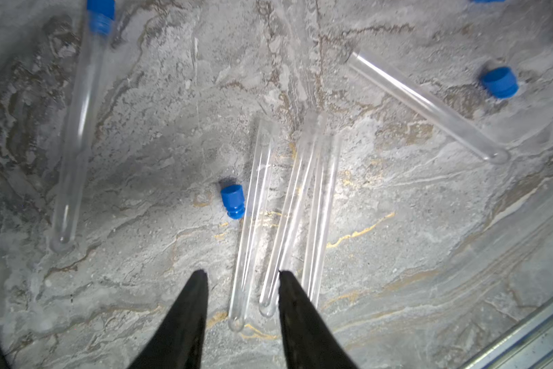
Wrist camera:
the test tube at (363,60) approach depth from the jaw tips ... 12.2 cm
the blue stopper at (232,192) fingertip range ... 7.1 cm
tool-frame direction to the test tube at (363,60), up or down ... up
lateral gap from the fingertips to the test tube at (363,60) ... right by 8.9 cm
